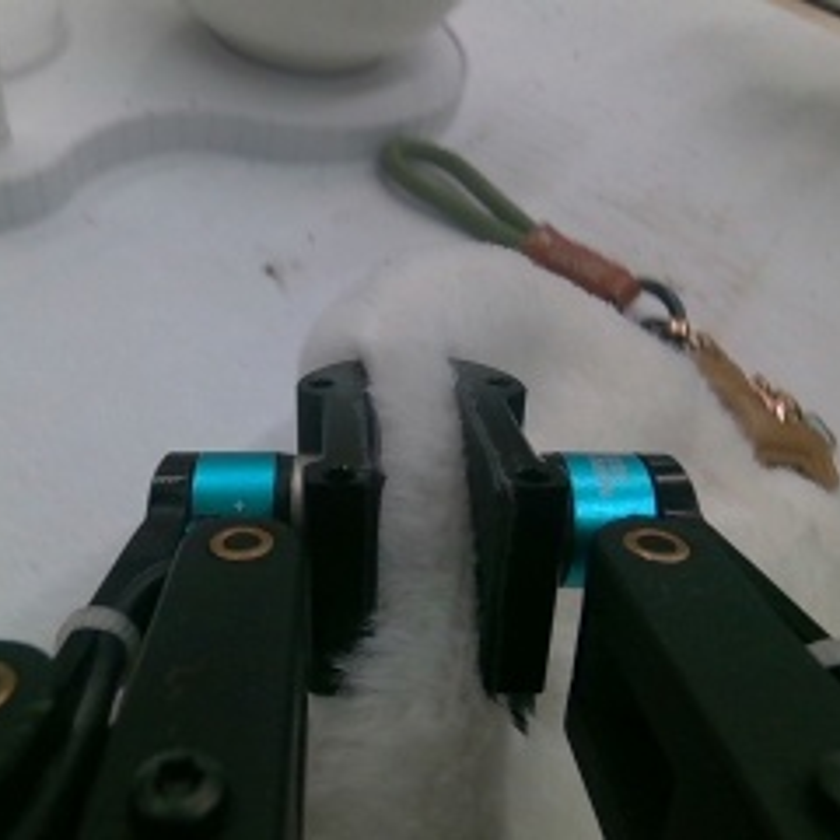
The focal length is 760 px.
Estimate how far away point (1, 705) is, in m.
0.056
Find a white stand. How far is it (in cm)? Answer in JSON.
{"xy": [117, 89], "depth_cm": 25.7}
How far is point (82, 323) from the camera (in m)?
0.201
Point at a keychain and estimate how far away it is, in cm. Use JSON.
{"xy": [785, 432], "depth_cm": 22.2}
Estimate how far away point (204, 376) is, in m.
0.198
